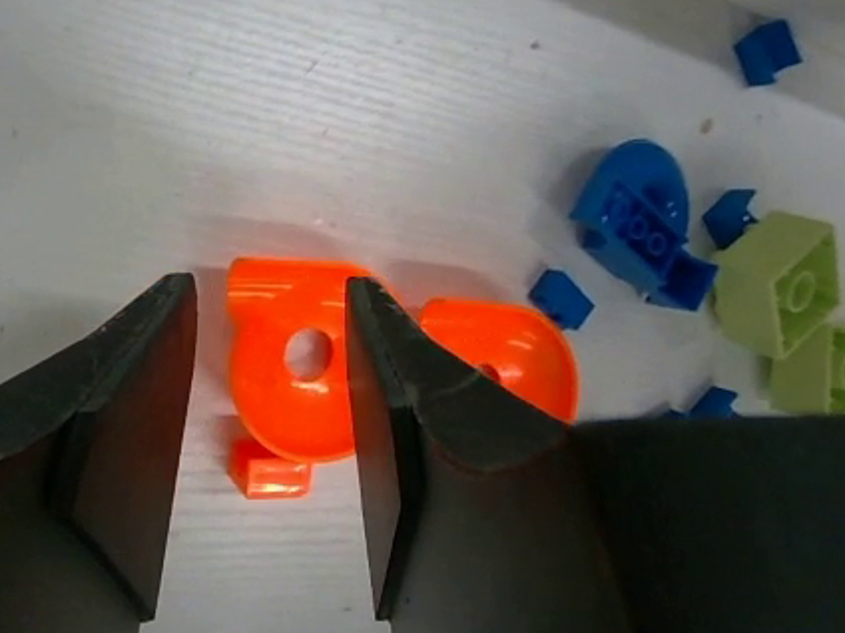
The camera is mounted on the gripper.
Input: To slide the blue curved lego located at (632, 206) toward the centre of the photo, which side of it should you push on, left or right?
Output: right
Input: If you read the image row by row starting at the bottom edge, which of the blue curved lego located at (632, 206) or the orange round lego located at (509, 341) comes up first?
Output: the orange round lego
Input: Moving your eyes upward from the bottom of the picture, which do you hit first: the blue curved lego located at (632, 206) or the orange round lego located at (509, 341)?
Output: the orange round lego
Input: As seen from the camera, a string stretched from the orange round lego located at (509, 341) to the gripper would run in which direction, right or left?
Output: left
